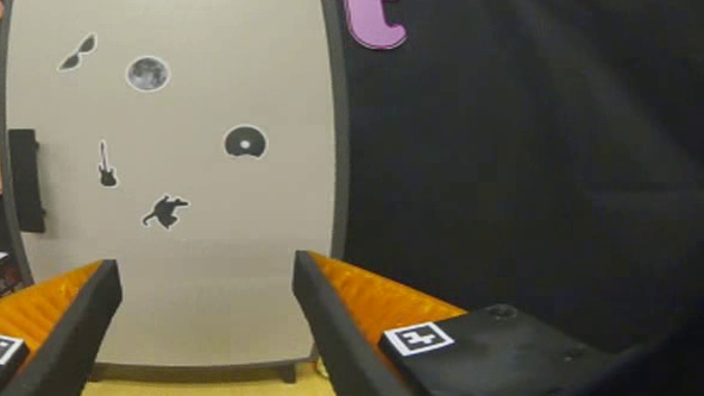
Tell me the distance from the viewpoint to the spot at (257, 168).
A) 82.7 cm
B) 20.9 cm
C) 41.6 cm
C)
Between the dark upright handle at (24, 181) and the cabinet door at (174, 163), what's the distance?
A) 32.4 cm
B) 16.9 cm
B)
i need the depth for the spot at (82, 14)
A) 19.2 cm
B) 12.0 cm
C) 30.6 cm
C)
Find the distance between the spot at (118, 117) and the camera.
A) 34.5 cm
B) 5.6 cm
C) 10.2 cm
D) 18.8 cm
A)
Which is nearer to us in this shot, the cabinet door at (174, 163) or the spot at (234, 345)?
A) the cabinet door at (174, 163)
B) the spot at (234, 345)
A)
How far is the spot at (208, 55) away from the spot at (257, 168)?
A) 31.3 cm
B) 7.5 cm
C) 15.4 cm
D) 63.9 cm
C)
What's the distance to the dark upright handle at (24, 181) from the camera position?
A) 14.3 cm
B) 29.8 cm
B)
